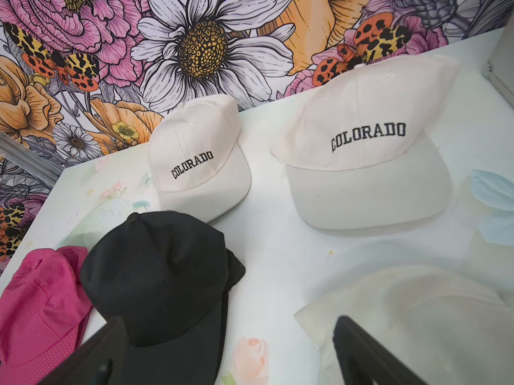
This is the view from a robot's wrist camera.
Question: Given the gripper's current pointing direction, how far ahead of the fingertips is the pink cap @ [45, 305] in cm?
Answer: 15.6 cm from the fingertips.

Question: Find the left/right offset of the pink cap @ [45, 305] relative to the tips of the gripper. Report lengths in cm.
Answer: Approximately 27.4 cm left.

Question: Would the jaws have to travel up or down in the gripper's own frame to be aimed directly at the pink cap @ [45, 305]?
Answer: Move down.

